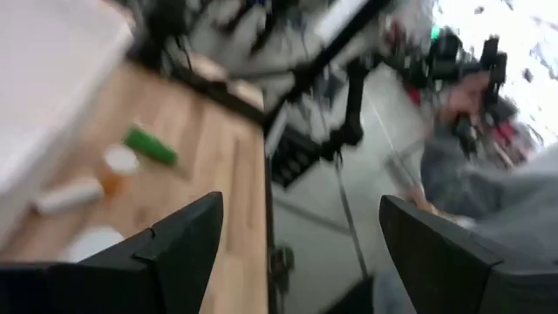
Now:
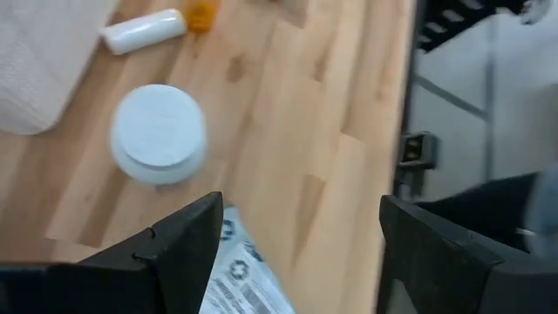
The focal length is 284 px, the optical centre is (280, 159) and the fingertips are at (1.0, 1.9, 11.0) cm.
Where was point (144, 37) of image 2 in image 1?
[68, 199]
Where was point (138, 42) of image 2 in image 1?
[63, 203]
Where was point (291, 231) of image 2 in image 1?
out of view
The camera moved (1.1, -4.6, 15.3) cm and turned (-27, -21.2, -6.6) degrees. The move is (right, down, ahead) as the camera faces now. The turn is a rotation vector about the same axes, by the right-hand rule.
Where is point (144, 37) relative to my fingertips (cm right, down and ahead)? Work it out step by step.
Match in image 1: (68, 199)
Lens distortion: small
With the camera's turn undone = (68, 199) rotated by (27, 21.2, 6.6) degrees = (199, 48)
Shift in x = 199 - 144 = 55 px
Pixels from centre = 199 - 280 = -81 px
Depth = (focal length * move right - pixels from centre * move ahead) / shift = (284 * 1.1 - (-81) * 15.3) / 55 = (312.4 - (-1239.3)) / 55 = 1551.7 / 55 = 28.2 cm
Right of the camera: about -13.7 cm
Down from the camera: about -12.3 cm
From the fingertips = (right, down, depth) - fingertips = (-13.7, -12.3, 28.2) - (1.0, 1.9, 11.0) = (-14.7, -14.2, 17.2) cm
Would closing now pinch that exact spot? no
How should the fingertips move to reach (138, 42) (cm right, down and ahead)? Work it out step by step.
Match in image 1: (63, 203)
Lens distortion: small
With the camera's turn undone = (63, 203) rotated by (27, 21.2, 6.6) degrees = (196, 52)
Shift in x = 196 - 138 = 58 px
Pixels from centre = 196 - 280 = -84 px
Depth = (focal length * move right - pixels from centre * move ahead) / shift = (284 * 1.1 - (-84) * 15.3) / 58 = (312.4 - (-1285.2)) / 58 = 1597.6 / 58 = 27.5 cm
Right of the camera: about -14.0 cm
Down from the camera: about -11.6 cm
From the fingertips = (right, down, depth) - fingertips = (-14.0, -11.6, 27.5) - (1.0, 1.9, 11.0) = (-15.0, -13.5, 16.5) cm
Would closing now pinch that exact spot? no
